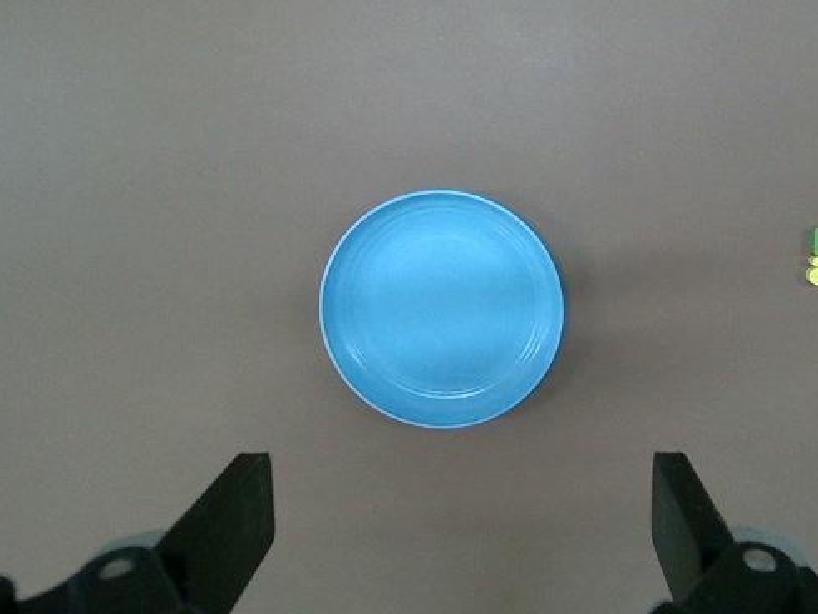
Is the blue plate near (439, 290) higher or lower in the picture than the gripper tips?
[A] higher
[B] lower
[A] higher
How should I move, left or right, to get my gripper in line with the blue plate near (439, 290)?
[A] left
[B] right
[A] left
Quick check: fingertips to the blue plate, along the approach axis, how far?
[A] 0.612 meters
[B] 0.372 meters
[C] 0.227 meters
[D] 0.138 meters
[B] 0.372 meters
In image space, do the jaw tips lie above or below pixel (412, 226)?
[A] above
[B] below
[B] below
